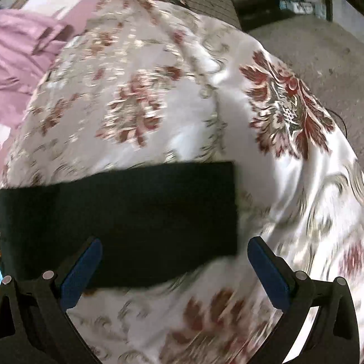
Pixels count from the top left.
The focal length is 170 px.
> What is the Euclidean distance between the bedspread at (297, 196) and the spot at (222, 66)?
8.5 inches
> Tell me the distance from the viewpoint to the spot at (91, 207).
8.1 inches
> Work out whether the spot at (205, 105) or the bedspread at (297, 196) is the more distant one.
The spot at (205, 105)
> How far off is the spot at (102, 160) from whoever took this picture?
8.9 inches
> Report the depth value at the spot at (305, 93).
7.0 inches
